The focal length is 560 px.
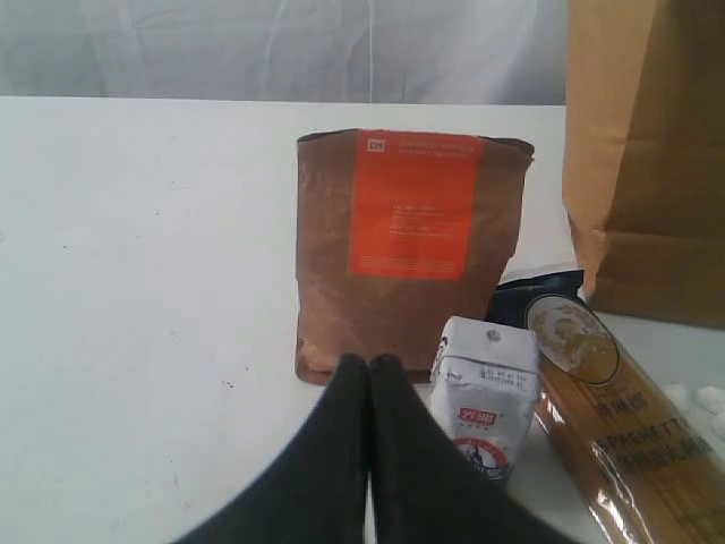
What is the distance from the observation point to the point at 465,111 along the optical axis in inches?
28.51

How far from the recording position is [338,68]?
759mm

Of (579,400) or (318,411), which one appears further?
(579,400)

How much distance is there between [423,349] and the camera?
1.143ft

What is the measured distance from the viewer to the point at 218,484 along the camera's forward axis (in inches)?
12.15

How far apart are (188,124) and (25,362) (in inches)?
14.61

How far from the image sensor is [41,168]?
22.49 inches

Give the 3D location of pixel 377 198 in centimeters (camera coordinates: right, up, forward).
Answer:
(0.9, 2.6, 29.8)

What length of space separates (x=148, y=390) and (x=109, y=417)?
0.027m

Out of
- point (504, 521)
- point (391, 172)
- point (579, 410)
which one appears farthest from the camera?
point (579, 410)

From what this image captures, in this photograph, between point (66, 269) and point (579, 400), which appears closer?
point (579, 400)

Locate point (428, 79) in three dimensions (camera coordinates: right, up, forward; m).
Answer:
(0.092, 0.230, 0.768)

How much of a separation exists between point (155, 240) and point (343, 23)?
1.326ft

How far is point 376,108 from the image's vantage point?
28.47 inches

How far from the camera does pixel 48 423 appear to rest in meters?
0.335

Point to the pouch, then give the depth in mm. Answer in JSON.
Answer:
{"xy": [409, 245], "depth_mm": 307}

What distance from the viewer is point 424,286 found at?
317 mm

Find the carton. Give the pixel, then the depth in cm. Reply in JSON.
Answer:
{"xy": [491, 390], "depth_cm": 24.9}

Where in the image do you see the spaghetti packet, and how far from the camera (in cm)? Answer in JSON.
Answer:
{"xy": [619, 419], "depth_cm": 32.6}

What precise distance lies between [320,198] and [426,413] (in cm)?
21.7
